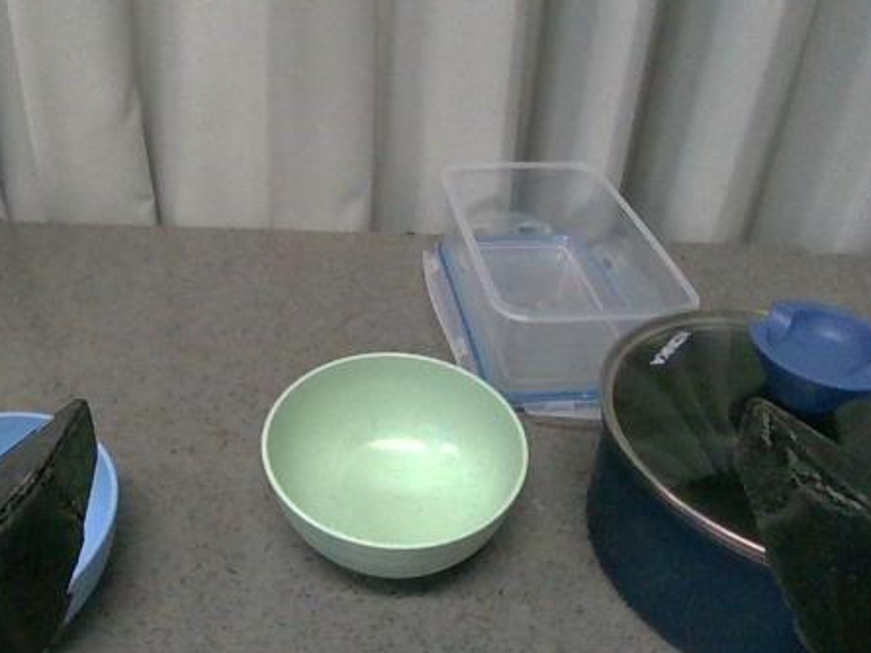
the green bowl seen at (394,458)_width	0.135m
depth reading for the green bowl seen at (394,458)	0.451m
